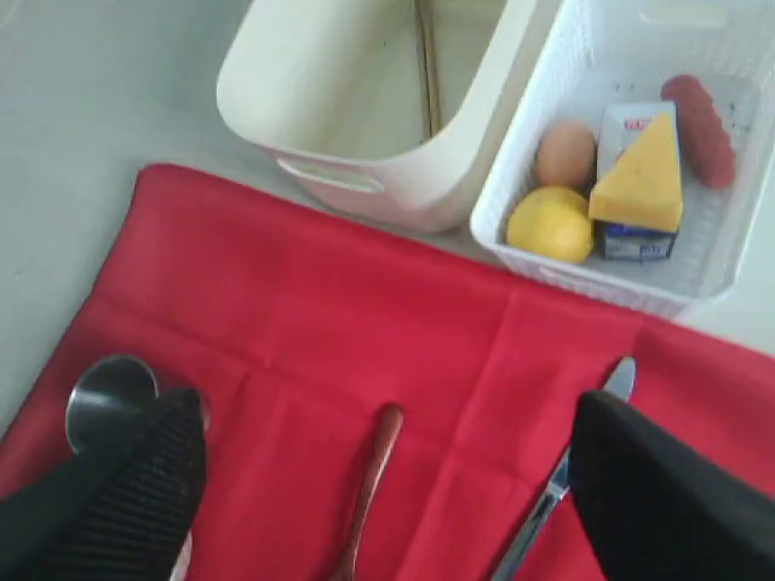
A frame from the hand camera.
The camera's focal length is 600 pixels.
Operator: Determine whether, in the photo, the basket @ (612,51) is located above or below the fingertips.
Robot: above
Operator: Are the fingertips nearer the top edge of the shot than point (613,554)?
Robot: yes
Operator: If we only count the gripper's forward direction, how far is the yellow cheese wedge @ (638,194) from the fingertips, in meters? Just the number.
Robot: 0.242
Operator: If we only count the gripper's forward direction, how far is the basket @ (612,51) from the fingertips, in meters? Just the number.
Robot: 0.394
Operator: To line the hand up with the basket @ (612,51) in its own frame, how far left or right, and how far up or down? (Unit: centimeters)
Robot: 17.9 to the right; 6.7 up
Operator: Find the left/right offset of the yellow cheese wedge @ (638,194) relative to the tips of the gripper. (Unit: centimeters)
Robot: 15.0 to the right
